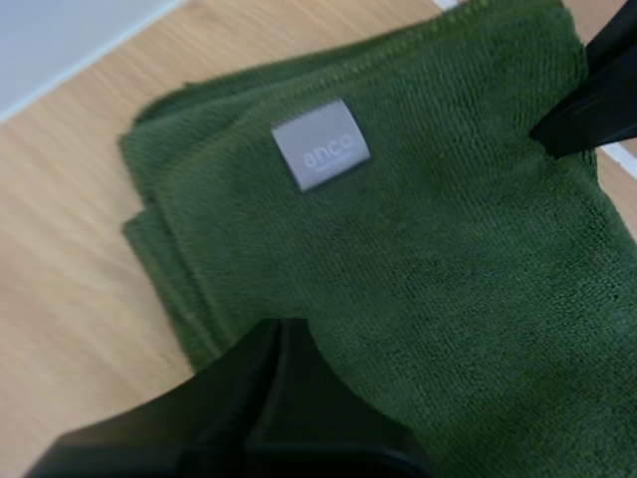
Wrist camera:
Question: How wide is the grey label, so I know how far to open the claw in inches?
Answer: 1.3 inches.

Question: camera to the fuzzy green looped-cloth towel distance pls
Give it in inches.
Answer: 6.2 inches.

